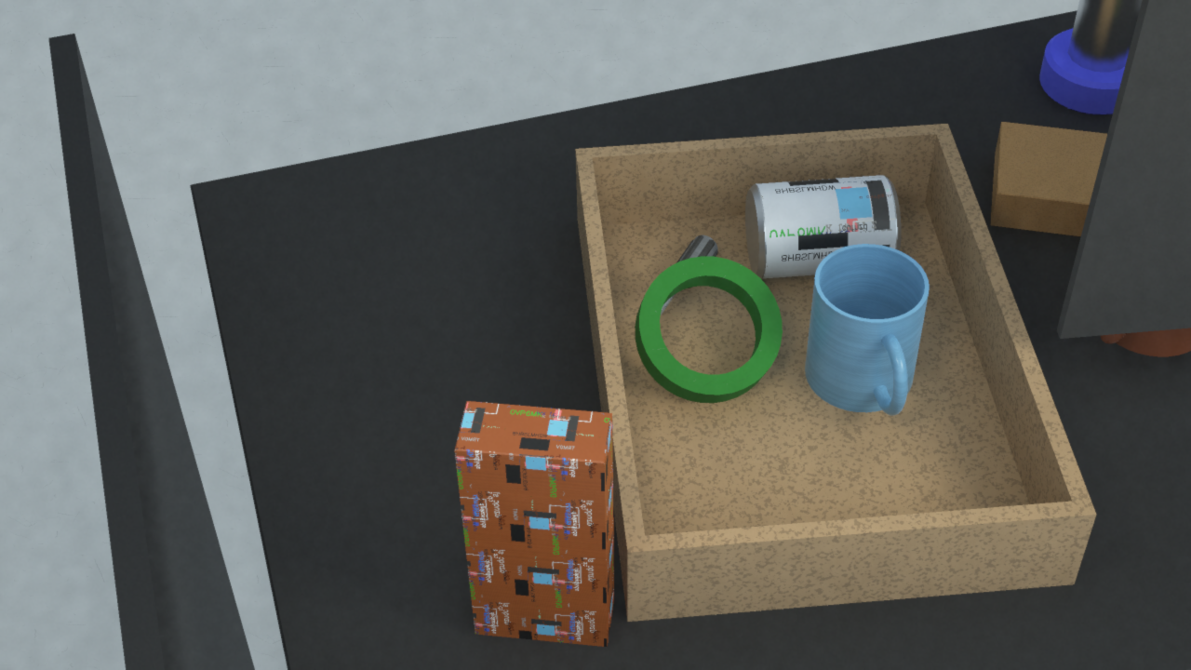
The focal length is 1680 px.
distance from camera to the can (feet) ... 4.2
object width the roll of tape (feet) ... 0.3
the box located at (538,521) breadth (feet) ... 0.3
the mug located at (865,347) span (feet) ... 0.4
